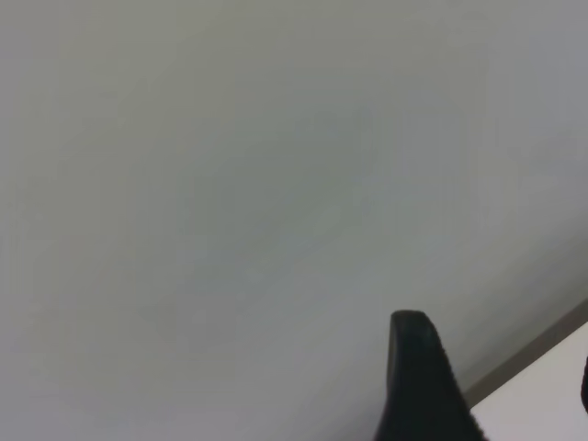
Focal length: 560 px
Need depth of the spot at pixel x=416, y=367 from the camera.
It's 9.9 centimetres away.
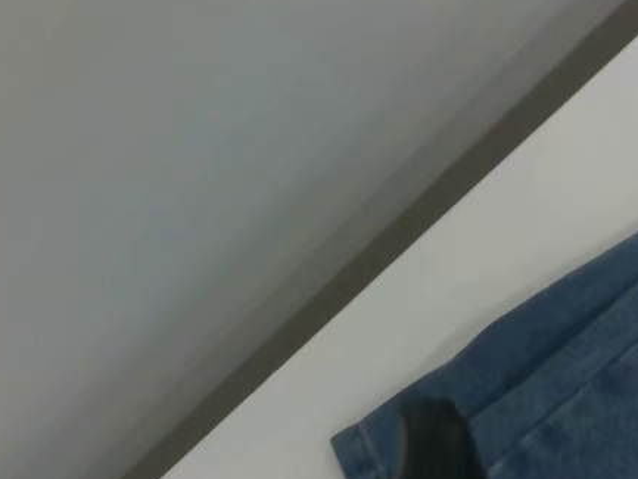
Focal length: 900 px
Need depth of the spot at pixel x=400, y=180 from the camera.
It's 48.7 centimetres away.
